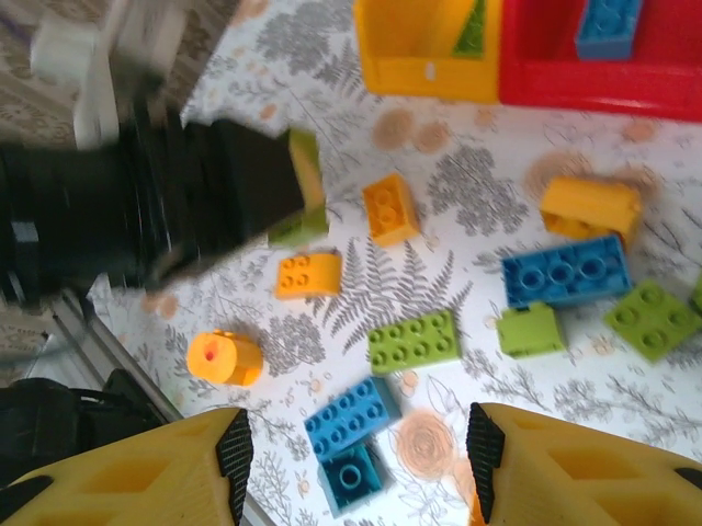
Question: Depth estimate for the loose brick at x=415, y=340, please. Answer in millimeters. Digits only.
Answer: 290

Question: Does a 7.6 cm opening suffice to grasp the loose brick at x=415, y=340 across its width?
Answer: Yes.

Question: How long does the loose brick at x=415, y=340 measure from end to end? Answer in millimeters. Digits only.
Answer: 64

